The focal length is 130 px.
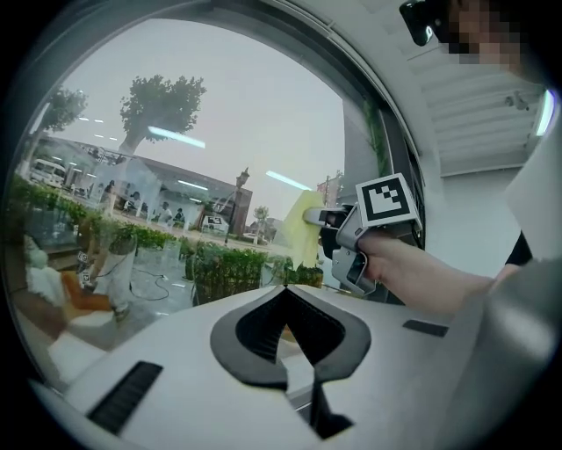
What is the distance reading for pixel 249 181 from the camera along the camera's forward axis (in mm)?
468

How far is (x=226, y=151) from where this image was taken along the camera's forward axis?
0.422 metres

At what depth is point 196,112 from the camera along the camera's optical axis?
0.356 meters

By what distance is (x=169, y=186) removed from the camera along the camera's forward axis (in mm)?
342

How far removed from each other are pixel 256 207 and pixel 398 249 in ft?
1.440

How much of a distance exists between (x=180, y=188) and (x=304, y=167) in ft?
1.662

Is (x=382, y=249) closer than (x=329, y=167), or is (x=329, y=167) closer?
(x=382, y=249)

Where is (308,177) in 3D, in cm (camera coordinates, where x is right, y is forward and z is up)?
(11.9, 59.8, 21.1)

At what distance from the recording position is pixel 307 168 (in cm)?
59.4

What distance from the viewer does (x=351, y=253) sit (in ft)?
0.549

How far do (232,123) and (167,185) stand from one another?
0.325 meters

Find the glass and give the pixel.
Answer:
[176,159]

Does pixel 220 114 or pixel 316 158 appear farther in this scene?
pixel 316 158

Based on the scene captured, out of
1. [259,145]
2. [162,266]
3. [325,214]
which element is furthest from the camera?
[259,145]

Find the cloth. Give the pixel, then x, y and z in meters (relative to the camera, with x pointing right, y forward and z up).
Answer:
[299, 231], at (0.030, 0.254, -0.019)

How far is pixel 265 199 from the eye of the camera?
50.2 centimetres

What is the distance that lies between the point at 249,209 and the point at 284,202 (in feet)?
0.474

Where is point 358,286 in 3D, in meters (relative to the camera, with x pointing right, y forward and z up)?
(0.108, 0.163, -0.093)

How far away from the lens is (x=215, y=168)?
408 mm
